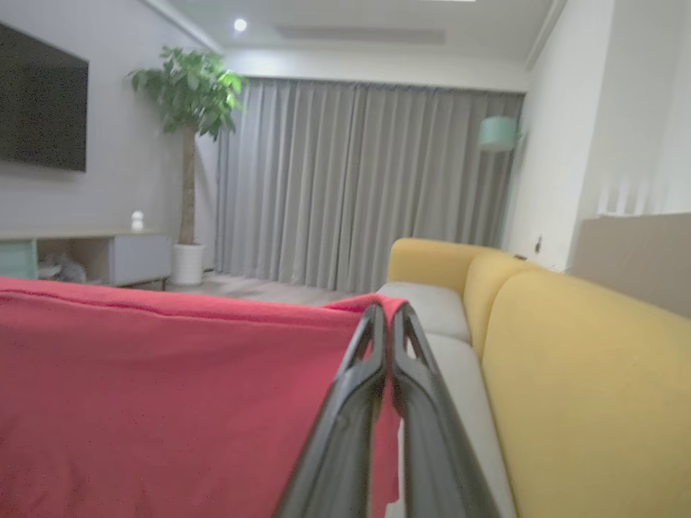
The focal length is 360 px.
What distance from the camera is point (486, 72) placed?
3057 millimetres

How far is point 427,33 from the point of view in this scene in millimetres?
2923

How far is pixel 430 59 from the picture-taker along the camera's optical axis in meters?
3.172

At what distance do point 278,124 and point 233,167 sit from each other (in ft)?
2.089

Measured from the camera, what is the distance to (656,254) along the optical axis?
2.661ft

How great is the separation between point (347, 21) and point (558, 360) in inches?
125.19

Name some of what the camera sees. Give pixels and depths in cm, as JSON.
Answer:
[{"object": "sofa", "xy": [643, 402], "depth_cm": 33.5}]

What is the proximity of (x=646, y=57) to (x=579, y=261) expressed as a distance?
80.0 cm

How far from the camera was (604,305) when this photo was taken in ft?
1.970

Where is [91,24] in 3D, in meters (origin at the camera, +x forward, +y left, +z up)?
(2.450, 1.596, 1.473)

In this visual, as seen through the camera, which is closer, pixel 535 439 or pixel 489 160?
pixel 535 439

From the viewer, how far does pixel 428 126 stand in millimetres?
3271

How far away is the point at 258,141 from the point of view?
3714 millimetres

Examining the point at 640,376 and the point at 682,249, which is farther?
the point at 682,249

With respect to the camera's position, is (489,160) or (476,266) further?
(489,160)

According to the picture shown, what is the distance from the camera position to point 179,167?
132.82 inches

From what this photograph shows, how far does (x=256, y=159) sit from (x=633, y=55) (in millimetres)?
3161

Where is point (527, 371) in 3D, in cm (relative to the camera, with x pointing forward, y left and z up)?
(69.4, -38.4, -23.7)
